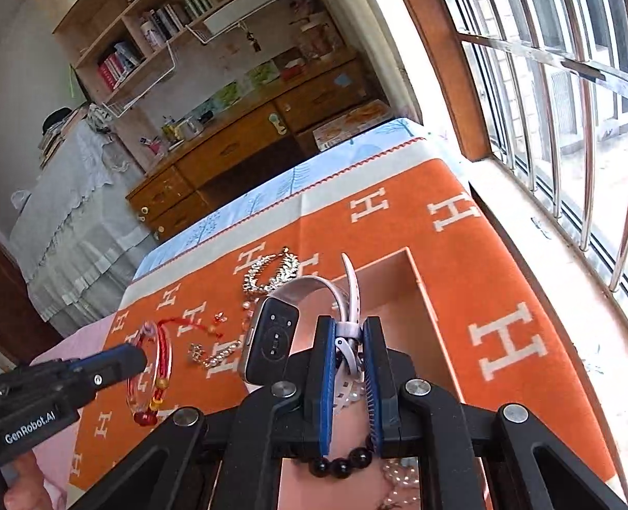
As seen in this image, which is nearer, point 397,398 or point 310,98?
point 397,398

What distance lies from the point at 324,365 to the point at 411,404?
0.089 ft

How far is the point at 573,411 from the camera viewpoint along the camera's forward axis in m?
0.122

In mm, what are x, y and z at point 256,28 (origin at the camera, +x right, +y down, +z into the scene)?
(-319, -1127, 1279)

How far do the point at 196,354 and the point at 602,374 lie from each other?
62.0 centimetres

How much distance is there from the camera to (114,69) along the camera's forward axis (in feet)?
4.012

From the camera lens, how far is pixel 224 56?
1375mm

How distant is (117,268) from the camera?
1.458 meters

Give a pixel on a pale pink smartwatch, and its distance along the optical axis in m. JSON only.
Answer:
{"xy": [273, 347], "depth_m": 0.126}

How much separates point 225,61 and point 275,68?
0.275 m

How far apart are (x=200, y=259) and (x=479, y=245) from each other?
426 millimetres

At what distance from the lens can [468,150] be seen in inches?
33.49

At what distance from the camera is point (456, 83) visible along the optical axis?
2.359 feet

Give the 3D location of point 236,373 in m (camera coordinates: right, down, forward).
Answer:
(-0.078, 0.117, 0.293)

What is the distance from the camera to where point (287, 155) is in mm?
1234

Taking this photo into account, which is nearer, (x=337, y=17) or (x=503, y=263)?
(x=503, y=263)

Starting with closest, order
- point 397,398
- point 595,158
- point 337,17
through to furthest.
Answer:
1. point 397,398
2. point 595,158
3. point 337,17

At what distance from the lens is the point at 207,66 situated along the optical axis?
140.2 cm

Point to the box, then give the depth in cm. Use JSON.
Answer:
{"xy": [400, 288], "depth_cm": 24.2}
